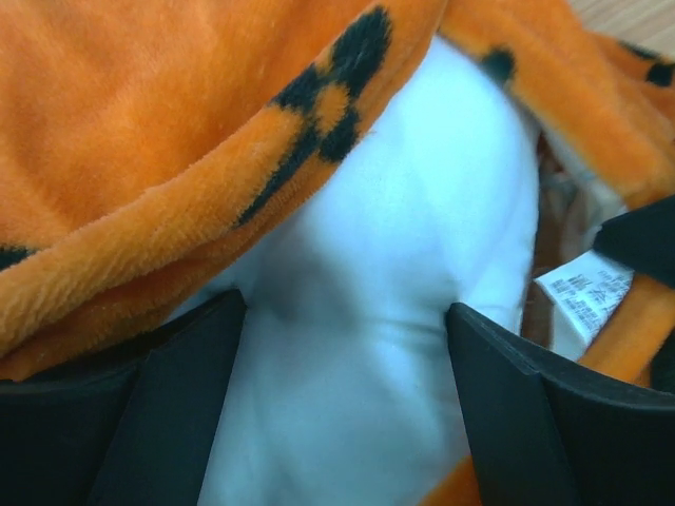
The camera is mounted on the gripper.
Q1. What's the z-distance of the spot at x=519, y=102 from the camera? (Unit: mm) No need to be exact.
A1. About 146 mm.

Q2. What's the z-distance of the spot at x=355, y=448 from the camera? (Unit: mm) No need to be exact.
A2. About 129 mm.

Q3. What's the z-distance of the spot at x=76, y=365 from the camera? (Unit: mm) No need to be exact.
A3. About 81 mm.

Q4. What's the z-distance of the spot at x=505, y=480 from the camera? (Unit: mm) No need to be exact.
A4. About 91 mm.

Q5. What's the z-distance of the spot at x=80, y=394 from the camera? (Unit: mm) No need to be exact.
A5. About 60 mm.

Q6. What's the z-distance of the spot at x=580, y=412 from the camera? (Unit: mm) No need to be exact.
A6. About 64 mm.

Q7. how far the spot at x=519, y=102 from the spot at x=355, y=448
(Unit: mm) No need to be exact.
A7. About 131 mm.

